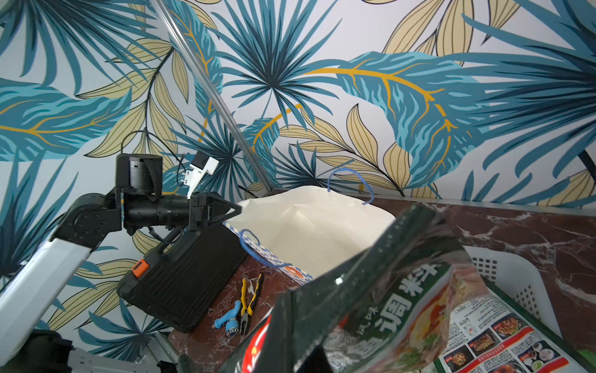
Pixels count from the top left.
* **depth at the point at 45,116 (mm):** 535
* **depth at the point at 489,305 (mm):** 378
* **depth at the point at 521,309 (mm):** 355
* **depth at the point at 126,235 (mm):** 681
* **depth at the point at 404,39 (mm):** 484
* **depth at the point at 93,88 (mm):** 603
